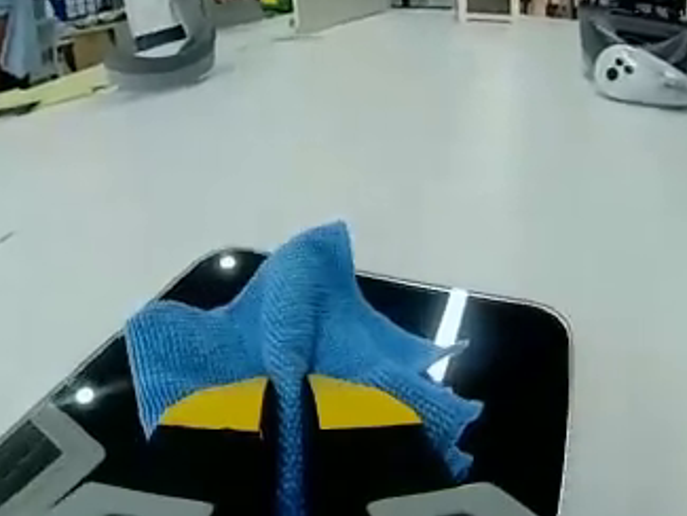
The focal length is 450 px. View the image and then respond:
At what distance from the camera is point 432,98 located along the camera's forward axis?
41.7 centimetres

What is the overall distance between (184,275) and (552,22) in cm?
135.3

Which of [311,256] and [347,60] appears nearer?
[311,256]

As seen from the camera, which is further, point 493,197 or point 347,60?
point 347,60

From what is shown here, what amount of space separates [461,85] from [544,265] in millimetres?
335

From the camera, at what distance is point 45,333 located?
159 mm

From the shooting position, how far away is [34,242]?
0.219 meters

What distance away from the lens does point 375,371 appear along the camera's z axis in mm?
131

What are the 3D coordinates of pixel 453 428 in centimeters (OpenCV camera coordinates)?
(3.0, 4.6, 11.2)

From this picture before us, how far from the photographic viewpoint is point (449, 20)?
1101mm

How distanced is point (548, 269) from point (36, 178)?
36.6 centimetres

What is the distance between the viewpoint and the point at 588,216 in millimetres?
224

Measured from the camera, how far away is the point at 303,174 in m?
0.282

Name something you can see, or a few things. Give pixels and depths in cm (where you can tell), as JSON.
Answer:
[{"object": "blue cleaning cloth", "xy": [296, 324], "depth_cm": 13.5}, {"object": "dark rectangular mirror", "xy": [508, 377]}, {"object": "white table", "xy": [489, 144], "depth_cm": 31.2}]

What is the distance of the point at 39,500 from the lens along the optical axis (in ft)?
0.307

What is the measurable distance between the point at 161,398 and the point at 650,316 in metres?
0.186

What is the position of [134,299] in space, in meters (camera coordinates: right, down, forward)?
(-0.091, 0.021, 0.181)

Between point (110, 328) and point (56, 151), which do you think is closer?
point (110, 328)
